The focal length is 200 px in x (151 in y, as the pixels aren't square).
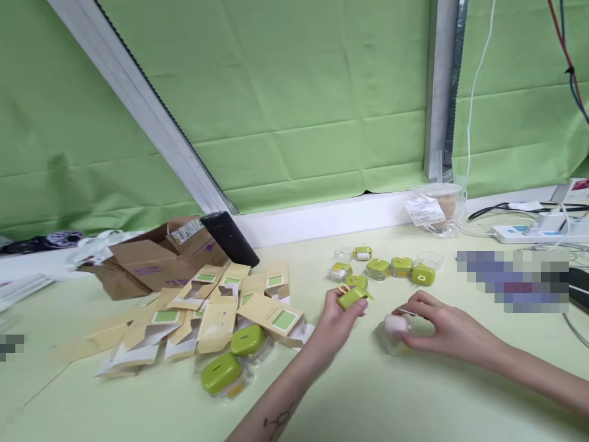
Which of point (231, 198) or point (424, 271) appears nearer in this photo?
point (424, 271)

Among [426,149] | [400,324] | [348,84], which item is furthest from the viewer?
[426,149]

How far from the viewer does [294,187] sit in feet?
2.294

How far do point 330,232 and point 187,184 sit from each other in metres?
0.482

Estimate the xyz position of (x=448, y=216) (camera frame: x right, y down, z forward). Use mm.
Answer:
(417, -18, 459)

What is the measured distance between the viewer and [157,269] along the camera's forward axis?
0.578 m

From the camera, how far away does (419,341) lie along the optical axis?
21.8cm

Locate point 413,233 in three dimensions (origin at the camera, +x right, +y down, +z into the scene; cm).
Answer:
(36.1, 5.1, 53.7)

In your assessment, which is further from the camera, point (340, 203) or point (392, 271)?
point (340, 203)

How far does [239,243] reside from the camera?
57.1cm

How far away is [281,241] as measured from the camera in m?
0.688

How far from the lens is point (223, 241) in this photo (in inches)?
22.01

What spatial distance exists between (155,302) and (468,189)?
90.4cm

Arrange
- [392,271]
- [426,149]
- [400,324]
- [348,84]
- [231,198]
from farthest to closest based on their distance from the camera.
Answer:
[231,198] → [426,149] → [348,84] → [392,271] → [400,324]

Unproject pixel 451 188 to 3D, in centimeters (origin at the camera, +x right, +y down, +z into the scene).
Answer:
(40.5, -11.2, 43.3)

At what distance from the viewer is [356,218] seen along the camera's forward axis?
0.598 meters

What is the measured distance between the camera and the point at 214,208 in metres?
0.722

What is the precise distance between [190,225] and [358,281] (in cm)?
47.3

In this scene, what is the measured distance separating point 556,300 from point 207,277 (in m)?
0.654

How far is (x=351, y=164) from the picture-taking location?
24.61 inches

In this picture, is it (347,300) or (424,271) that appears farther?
(424,271)

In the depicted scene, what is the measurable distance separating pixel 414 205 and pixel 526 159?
1.463 ft

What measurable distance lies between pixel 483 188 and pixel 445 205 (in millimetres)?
247
